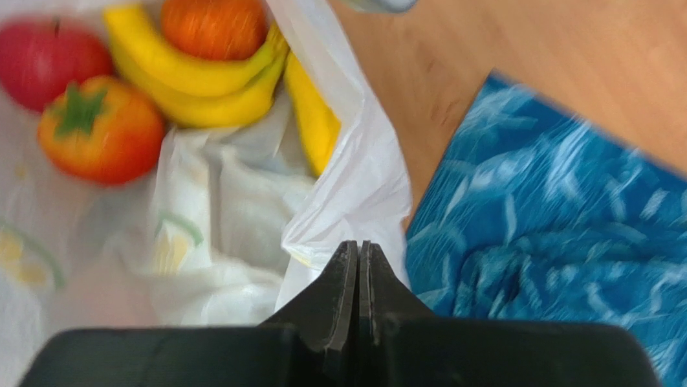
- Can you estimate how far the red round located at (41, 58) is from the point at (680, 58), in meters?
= 0.532
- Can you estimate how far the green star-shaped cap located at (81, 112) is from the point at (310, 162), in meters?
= 0.165
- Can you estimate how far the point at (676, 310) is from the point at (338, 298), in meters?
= 0.382
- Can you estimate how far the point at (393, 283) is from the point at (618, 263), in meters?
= 0.311
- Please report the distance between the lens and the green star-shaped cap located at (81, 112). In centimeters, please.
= 29.4
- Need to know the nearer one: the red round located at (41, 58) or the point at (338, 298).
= point at (338, 298)
